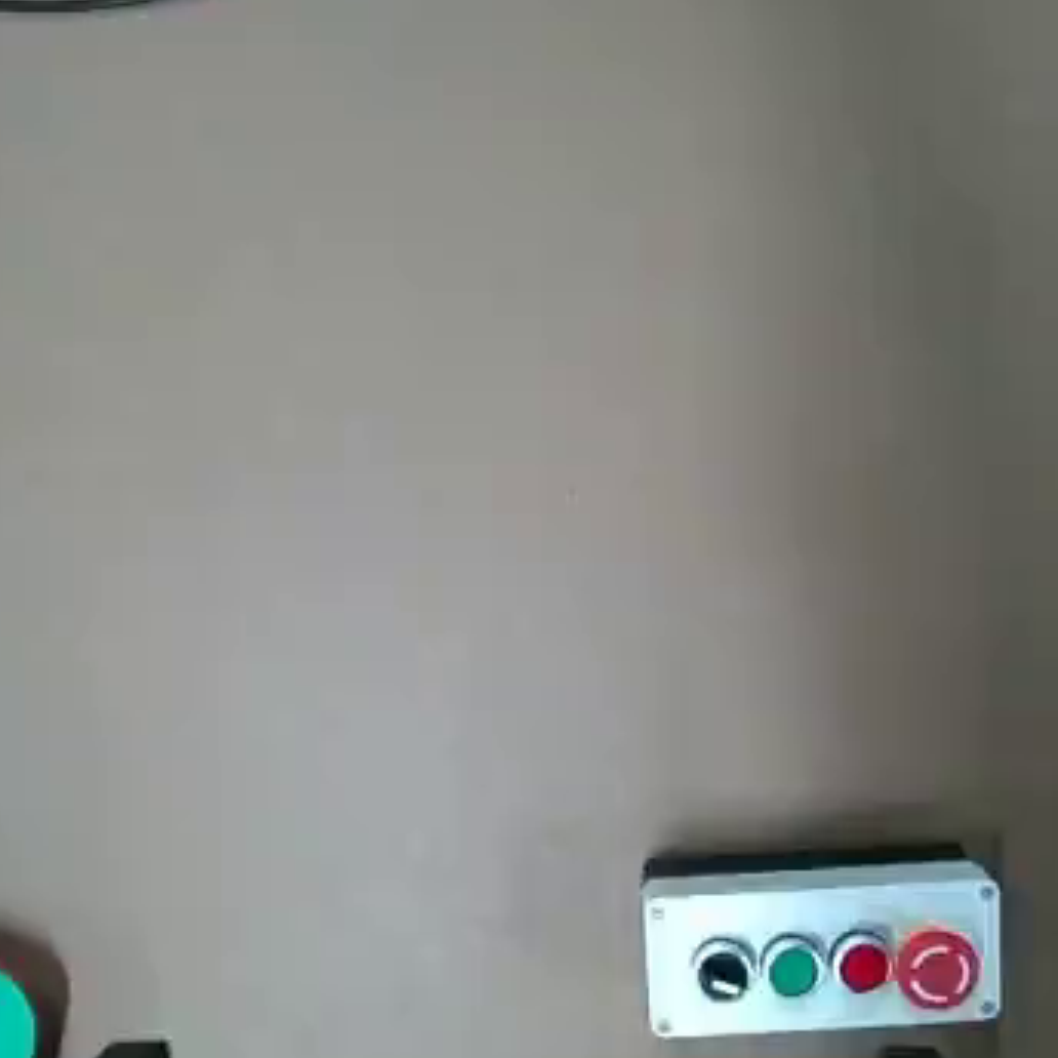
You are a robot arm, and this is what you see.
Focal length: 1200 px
- required jaw opening for the control box: 8.1 cm
- est. length of the control box: 16.9 cm
